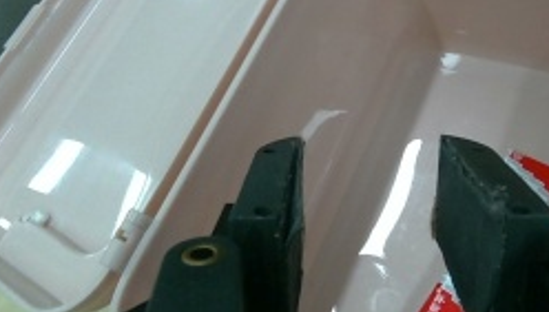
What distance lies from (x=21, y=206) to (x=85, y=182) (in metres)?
0.04

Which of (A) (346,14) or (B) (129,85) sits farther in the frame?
(B) (129,85)

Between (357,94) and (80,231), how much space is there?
0.15 m

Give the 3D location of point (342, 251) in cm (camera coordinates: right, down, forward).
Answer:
(3.8, 5.3, 26.6)

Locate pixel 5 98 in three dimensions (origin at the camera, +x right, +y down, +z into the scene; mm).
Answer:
(-143, -31, 275)

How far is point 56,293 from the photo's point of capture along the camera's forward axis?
0.622ft

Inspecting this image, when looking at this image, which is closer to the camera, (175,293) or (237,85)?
(175,293)

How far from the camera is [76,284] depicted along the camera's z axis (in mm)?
187

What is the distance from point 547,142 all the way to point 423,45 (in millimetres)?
93

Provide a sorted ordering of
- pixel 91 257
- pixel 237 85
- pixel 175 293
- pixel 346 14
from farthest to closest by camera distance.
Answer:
pixel 346 14, pixel 91 257, pixel 237 85, pixel 175 293

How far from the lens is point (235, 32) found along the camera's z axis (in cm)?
22.7

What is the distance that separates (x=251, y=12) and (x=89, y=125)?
99 millimetres

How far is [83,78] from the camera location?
270mm

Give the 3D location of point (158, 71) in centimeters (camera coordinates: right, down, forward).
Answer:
(-5.6, -4.2, 24.4)

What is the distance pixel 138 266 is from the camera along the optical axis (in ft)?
0.52

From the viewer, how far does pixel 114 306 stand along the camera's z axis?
15.5 centimetres

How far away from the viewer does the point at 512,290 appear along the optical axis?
71mm

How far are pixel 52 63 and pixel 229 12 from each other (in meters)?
0.11

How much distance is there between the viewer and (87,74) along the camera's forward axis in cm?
27.0

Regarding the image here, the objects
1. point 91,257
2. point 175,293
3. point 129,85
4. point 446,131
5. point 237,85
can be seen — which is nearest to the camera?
point 175,293

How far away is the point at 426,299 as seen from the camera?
0.23 metres

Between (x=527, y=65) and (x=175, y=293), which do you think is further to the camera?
(x=527, y=65)

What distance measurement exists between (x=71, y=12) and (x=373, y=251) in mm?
218
